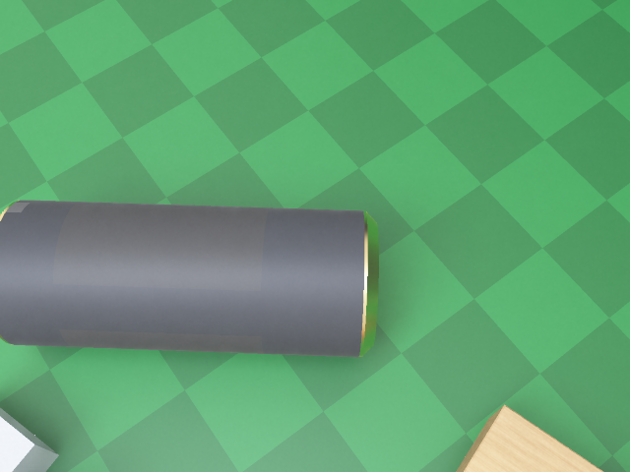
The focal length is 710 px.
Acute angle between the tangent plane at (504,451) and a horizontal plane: 0 degrees
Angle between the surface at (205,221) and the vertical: 64 degrees
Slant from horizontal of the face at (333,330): 59 degrees
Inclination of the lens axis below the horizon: 65 degrees
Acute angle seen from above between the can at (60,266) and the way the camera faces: 87 degrees
